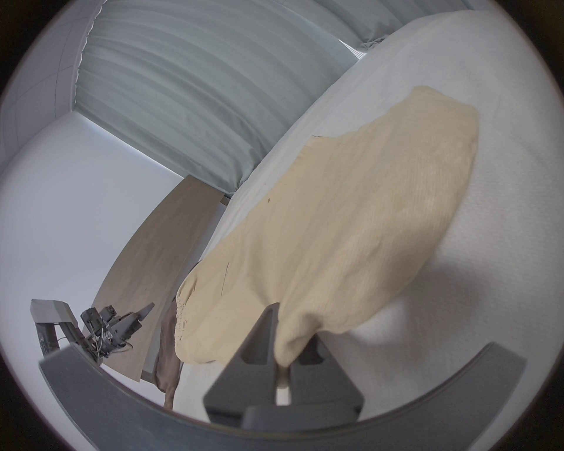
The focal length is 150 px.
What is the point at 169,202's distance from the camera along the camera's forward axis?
99.2cm

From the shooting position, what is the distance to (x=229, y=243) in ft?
0.963

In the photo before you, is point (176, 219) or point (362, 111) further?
point (176, 219)

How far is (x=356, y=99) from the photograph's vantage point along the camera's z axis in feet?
0.690

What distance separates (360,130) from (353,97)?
0.187 metres

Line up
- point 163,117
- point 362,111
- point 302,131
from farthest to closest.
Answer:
point 163,117 → point 302,131 → point 362,111

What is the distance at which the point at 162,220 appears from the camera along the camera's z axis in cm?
90.3

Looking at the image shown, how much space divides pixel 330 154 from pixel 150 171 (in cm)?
153.8

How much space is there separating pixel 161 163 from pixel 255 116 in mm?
949

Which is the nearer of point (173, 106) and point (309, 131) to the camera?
point (309, 131)

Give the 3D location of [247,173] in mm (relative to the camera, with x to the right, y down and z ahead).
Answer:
(-279, -433, 1186)

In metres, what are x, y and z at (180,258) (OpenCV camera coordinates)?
(-0.649, 0.210, 0.860)

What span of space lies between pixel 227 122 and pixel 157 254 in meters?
0.995

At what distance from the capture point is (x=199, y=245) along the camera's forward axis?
999 mm

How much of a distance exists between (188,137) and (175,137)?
12.4cm

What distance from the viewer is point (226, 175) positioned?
122.0 centimetres

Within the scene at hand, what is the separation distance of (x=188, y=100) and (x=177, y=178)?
2.237 ft

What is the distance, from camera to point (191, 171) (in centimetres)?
117.7

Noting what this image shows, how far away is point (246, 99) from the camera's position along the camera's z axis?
2.599 ft

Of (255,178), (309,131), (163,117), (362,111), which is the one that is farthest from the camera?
(163,117)

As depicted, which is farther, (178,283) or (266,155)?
(266,155)

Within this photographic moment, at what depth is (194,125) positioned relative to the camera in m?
0.911

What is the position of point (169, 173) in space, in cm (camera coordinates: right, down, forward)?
(-102.5, -48.0, 115.5)
